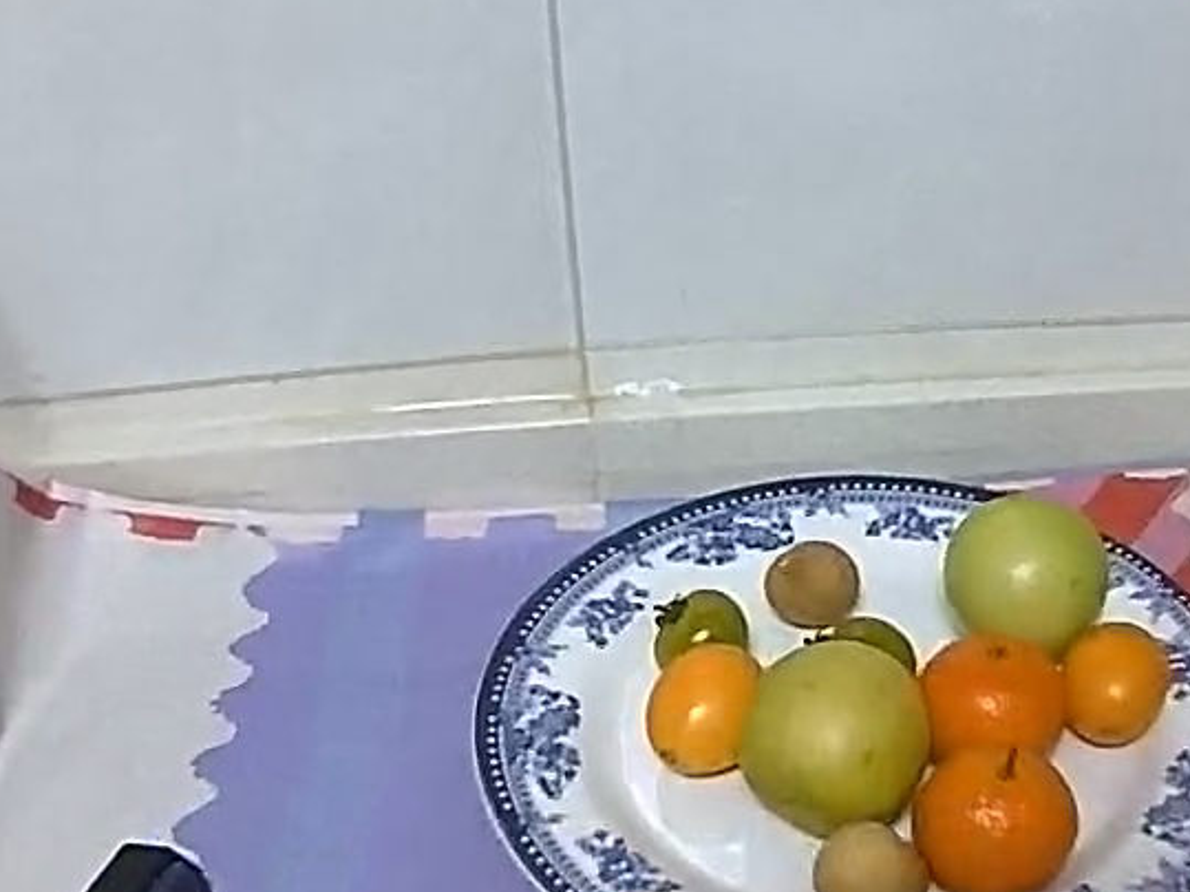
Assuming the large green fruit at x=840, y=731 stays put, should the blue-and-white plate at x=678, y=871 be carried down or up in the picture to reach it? Up
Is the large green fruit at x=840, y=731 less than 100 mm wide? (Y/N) Y
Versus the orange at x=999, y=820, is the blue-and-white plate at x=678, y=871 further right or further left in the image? Left
